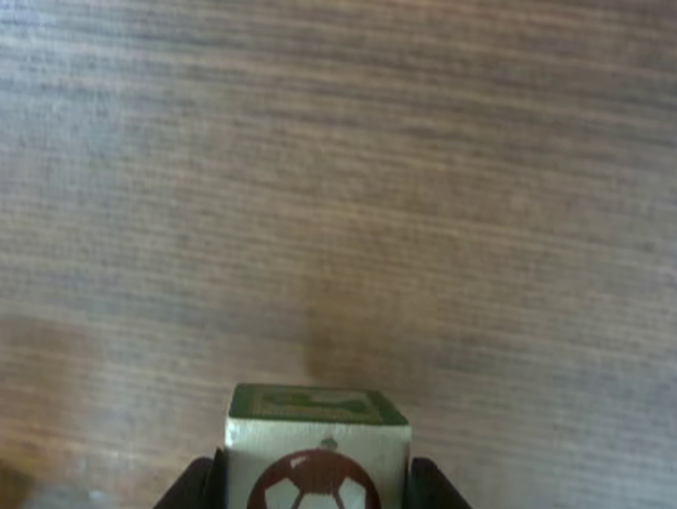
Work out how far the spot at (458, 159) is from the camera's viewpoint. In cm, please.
12.2 cm
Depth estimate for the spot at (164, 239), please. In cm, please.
13.1 cm
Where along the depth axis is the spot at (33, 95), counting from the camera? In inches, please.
4.9 in
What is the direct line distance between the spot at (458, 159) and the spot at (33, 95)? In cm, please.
9.0 cm
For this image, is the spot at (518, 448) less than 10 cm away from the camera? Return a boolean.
false
